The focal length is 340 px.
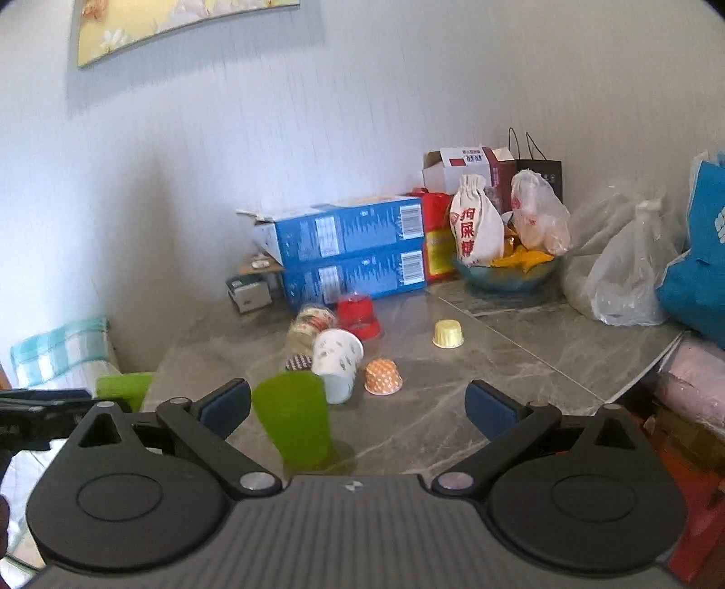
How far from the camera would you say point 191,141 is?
2.491ft

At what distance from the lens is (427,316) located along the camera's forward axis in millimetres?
617

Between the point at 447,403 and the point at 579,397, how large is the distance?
0.167 meters

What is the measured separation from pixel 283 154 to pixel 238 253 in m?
0.299

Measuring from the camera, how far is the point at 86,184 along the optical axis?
0.691m

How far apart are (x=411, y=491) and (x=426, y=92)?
1.104 meters

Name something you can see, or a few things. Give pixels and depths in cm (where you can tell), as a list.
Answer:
- clear jar [311,324]
- white printed paper cup [338,360]: 41.3 cm
- red cup [358,315]: 55.4 cm
- bowl [503,272]: 58.6 cm

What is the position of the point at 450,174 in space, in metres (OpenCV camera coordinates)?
(0.248, -0.357, 0.853)

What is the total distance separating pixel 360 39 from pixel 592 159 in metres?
0.769

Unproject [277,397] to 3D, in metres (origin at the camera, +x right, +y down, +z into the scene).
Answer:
(-0.078, 0.087, 0.305)

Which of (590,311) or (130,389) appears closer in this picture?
(590,311)

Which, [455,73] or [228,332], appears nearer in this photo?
[228,332]

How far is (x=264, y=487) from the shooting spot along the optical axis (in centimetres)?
5.5

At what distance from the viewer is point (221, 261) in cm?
88.2

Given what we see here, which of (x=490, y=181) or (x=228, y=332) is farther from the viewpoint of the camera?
(x=490, y=181)

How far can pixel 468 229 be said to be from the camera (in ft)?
2.071

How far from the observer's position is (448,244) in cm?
77.7

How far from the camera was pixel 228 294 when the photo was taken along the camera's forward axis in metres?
0.906
